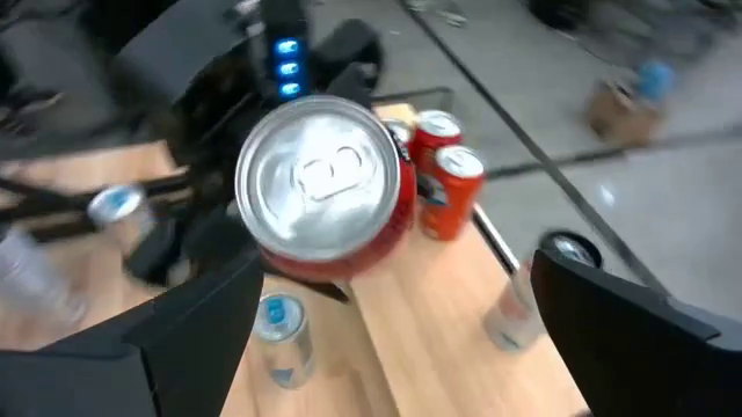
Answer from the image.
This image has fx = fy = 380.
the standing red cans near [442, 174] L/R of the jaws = right
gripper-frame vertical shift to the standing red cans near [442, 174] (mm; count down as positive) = 64
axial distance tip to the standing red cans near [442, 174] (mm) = 323
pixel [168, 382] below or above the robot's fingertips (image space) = below
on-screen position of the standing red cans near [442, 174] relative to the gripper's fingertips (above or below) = above
